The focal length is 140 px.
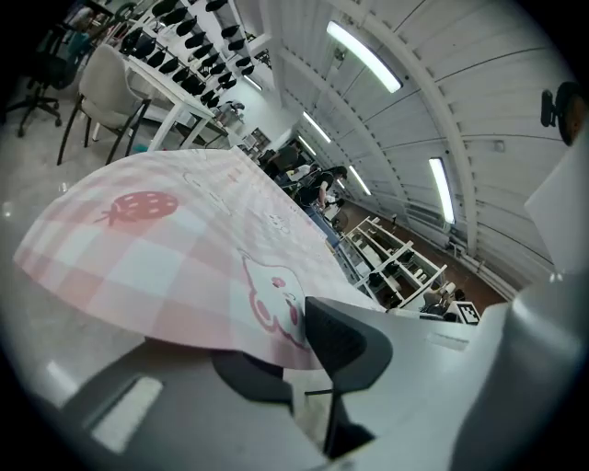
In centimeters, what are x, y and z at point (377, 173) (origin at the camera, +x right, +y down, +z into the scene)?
(234.0, -166.7, 341.4)

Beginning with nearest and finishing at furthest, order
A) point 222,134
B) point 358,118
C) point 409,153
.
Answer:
point 222,134
point 409,153
point 358,118

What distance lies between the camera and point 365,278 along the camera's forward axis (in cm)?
284.6

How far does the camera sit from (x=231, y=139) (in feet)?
6.734

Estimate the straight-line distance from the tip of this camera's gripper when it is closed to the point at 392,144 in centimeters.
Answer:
331.0

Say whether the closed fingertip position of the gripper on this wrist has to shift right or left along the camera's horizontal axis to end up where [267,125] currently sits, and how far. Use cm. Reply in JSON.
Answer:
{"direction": "left", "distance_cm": 98.7}

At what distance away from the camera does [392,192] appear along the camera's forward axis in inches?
136.35

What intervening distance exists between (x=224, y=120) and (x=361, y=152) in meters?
4.695

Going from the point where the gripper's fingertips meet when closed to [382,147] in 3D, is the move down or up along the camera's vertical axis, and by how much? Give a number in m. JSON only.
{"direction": "up", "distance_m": 1.906}

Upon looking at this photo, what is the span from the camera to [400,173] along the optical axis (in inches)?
100.75

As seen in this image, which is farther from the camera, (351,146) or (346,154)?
(346,154)

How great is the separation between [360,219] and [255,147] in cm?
457.9

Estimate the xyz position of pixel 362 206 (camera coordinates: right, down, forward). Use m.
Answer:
(2.478, -0.950, 4.787)

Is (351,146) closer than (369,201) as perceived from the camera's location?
Yes

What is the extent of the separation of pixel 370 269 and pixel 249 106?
624.8cm

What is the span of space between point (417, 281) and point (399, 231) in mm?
2028

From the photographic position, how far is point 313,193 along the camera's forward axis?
198.1 centimetres

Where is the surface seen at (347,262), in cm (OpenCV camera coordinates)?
(141.7, 83.0, 357.3)

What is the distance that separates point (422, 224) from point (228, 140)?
173.77 inches

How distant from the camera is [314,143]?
15.308 feet

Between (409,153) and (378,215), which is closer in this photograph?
(409,153)

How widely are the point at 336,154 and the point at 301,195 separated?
355.7 centimetres

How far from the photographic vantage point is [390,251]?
293.6 cm

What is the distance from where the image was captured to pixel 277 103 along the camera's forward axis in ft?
12.146

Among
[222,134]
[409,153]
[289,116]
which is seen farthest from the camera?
[289,116]

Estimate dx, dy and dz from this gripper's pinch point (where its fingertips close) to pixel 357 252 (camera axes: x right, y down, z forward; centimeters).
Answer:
(171.7, 51.3, 350.6)

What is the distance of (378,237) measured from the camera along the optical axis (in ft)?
11.765
